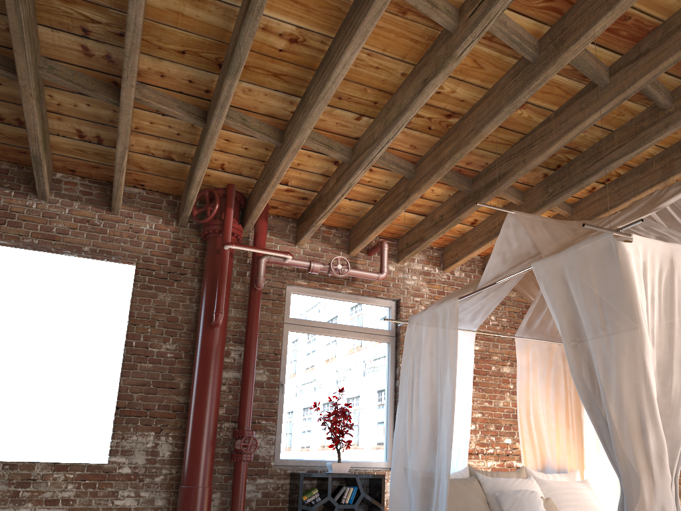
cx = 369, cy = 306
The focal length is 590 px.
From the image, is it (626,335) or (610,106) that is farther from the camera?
(610,106)

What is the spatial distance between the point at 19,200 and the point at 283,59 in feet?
9.25

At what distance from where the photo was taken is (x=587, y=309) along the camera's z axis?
3060 millimetres

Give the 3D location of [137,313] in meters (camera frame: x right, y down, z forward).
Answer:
(-2.07, 0.07, 5.25)

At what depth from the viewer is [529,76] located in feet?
12.2

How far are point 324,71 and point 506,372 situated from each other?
4.22 m

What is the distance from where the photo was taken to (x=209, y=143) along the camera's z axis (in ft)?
14.1

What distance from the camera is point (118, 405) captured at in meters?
5.02

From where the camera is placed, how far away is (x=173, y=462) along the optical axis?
5100 mm

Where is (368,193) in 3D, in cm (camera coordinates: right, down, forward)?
(-2, -107, 556)

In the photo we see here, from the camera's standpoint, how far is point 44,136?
14.6ft

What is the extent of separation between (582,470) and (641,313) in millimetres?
3047

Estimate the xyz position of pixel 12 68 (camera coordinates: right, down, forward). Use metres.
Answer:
(-2.35, -1.56, 3.85)

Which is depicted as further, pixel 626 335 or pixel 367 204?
pixel 367 204

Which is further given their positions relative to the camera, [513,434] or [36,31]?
[513,434]

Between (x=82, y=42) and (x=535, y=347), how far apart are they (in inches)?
168

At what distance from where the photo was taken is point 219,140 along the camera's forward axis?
474cm

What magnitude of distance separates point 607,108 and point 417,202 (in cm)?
216

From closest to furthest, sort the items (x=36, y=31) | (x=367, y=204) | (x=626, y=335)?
1. (x=626, y=335)
2. (x=36, y=31)
3. (x=367, y=204)

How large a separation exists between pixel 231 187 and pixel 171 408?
207 cm

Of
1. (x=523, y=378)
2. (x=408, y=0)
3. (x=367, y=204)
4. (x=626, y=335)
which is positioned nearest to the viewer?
(x=626, y=335)

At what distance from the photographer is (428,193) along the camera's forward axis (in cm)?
557

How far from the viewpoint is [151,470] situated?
16.4ft
